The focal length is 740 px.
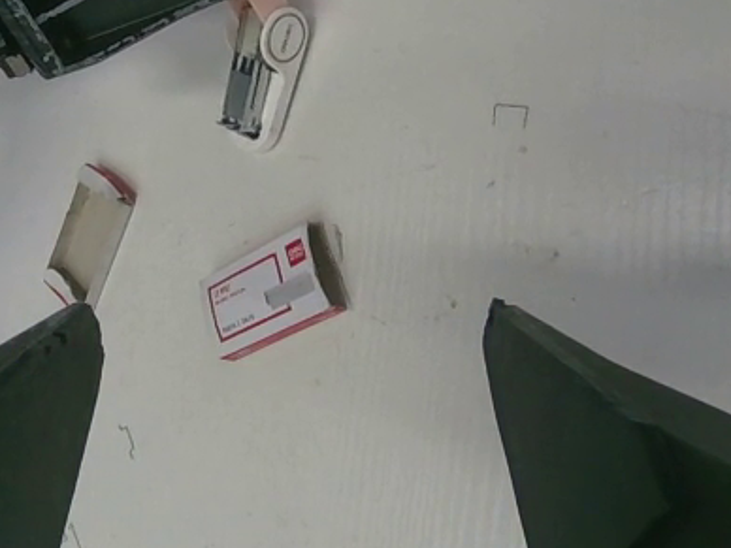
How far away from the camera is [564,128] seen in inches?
10.23

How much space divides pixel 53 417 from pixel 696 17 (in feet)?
0.73

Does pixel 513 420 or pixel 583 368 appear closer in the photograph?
pixel 583 368

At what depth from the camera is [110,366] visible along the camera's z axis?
15.33 inches

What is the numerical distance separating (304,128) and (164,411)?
0.527ft

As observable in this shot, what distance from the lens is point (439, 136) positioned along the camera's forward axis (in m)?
0.28

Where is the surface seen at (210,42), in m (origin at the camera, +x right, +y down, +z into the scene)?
(-0.076, -0.113, 0.346)

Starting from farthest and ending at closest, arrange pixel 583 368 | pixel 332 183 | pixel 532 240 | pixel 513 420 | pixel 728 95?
pixel 332 183
pixel 532 240
pixel 728 95
pixel 513 420
pixel 583 368

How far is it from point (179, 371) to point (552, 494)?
0.27m

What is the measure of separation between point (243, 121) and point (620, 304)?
0.554 feet

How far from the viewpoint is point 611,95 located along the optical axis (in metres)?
0.25

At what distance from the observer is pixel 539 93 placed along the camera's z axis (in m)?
0.26

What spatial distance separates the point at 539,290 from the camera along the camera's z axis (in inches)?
10.47

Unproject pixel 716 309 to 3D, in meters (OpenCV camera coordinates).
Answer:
(0.108, 0.011, 0.237)

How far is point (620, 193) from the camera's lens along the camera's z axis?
0.822ft

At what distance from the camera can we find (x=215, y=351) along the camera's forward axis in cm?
32.9

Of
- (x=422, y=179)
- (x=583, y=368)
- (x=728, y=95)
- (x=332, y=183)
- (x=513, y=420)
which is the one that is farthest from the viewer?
(x=332, y=183)

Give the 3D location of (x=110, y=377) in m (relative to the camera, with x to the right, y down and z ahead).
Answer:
(-0.138, 0.056, 0.389)

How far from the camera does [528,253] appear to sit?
26.8cm

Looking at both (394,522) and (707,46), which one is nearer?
(707,46)

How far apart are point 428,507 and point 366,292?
0.285 ft

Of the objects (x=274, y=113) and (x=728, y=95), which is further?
(x=274, y=113)

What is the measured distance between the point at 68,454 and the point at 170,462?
0.25 metres
